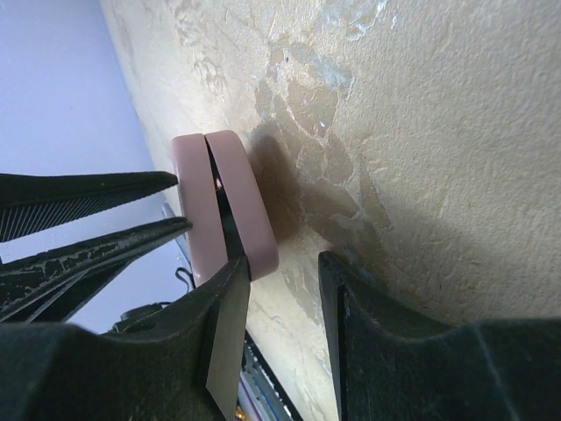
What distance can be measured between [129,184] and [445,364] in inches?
4.47

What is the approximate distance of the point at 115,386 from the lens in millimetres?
43

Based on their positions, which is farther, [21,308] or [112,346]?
[21,308]

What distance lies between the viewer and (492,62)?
6.3 centimetres

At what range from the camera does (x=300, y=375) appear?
265 mm

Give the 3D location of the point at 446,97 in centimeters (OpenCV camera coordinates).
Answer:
(3.5, -2.5, 7.4)

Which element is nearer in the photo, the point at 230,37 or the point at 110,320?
the point at 230,37

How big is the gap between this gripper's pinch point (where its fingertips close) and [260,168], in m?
0.05

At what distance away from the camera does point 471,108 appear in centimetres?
7.0

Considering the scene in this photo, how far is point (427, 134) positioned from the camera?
0.08m

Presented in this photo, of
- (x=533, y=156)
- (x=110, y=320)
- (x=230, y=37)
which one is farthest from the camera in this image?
(x=110, y=320)

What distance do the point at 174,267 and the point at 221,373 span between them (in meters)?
0.77

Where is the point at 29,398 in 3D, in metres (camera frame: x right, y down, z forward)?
(-0.022, 0.016, 0.030)

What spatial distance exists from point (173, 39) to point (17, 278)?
19.9 cm

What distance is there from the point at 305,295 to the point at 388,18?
0.475ft

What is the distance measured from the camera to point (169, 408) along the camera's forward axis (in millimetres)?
62

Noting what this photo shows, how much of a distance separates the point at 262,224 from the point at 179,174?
0.130 ft

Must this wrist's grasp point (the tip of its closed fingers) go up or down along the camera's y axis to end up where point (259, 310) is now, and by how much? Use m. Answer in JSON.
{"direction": "down", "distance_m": 0.070}

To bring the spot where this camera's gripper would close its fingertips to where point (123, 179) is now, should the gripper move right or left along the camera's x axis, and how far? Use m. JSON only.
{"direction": "left", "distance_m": 0.056}

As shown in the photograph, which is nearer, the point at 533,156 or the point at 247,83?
the point at 533,156

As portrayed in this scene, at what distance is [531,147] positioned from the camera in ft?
0.20

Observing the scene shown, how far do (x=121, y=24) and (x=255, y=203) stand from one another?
38.3 cm

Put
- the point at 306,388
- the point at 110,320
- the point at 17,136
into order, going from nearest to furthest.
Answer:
the point at 306,388, the point at 17,136, the point at 110,320

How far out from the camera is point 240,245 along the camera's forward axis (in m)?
0.14

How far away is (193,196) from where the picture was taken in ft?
0.46

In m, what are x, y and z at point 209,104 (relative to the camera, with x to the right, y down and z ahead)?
(-0.049, -0.070, 0.219)

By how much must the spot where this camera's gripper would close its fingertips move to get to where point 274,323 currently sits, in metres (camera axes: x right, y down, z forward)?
(-0.008, 0.071, 0.126)
